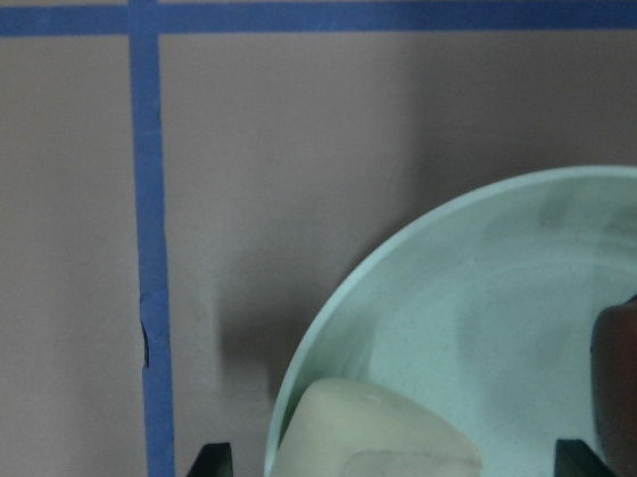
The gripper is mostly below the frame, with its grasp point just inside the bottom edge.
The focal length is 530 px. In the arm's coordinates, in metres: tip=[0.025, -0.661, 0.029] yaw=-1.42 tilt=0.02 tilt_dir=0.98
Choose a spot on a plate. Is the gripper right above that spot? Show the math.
Plate: at (468, 314)
Going straight down, the gripper lands at: (389, 453)
Gap right in the image ~ 0.028 m
Gap up in the image ~ 0.039 m
Image right, in the arm's axes = (cos(yaw), sin(yaw)) = (cos(-1.42), sin(-1.42)) = (0.150, -0.989)
Image up, in the arm's axes = (-sin(yaw), cos(yaw)) = (0.989, 0.150)
Move = gap right * image right + gap up * image up = 0.028 * (0.150, -0.989) + 0.039 * (0.989, 0.150) = (0.043, -0.022) m
Goal = tip + move = (0.025, -0.661) + (0.043, -0.022) = (0.068, -0.683) m
Length of the move = sqrt(0.043**2 + (-0.022)**2) = 0.048 m
Lined up (within 0.02 m)? 0.048 >= 0.02, so no
